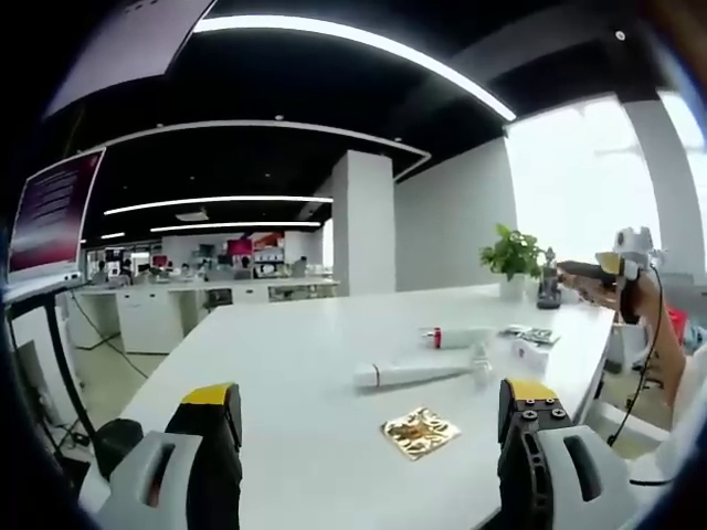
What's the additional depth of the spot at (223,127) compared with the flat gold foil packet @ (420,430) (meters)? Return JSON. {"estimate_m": 1.93}
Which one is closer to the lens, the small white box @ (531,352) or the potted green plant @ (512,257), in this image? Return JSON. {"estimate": "small white box"}
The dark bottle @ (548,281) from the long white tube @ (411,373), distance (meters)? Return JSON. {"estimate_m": 0.85}
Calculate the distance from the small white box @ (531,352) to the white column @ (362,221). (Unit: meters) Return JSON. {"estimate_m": 2.96}
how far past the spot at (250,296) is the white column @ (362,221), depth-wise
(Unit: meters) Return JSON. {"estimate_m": 0.87}
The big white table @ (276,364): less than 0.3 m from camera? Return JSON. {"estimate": false}
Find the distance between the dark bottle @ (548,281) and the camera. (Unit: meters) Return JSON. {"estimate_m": 0.77}
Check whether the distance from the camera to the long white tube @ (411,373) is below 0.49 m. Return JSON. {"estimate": true}
